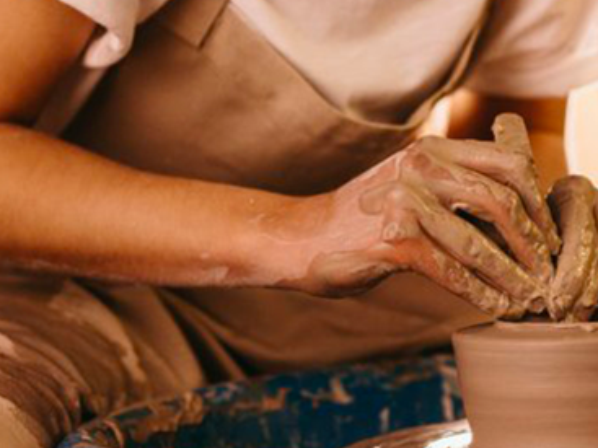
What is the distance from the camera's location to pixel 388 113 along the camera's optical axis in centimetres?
140

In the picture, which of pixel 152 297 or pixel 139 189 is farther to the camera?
pixel 152 297

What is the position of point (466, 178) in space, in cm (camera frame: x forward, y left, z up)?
(102, -11, 3)

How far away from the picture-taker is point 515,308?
107 cm

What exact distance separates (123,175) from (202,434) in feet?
0.74

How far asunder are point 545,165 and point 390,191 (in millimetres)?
567

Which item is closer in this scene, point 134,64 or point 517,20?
point 134,64

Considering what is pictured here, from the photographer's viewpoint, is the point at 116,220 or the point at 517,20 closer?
the point at 116,220

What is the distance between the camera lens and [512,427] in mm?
1069

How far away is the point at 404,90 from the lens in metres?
1.38

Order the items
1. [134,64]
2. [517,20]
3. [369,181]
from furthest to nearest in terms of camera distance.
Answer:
[517,20]
[134,64]
[369,181]

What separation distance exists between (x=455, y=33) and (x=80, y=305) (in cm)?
41

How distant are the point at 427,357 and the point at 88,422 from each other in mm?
409

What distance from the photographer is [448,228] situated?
102 cm

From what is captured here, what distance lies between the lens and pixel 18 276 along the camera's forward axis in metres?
1.32

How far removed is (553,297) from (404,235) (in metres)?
0.12

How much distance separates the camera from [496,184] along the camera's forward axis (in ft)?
3.35

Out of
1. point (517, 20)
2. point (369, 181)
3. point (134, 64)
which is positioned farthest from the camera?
point (517, 20)

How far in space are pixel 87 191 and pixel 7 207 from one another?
2.5 inches

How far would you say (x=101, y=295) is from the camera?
134 cm

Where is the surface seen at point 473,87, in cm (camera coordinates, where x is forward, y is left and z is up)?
(163, -19, 15)

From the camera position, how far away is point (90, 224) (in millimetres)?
1143

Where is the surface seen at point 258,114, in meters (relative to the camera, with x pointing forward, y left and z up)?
(1.33, 0.03, 0.09)
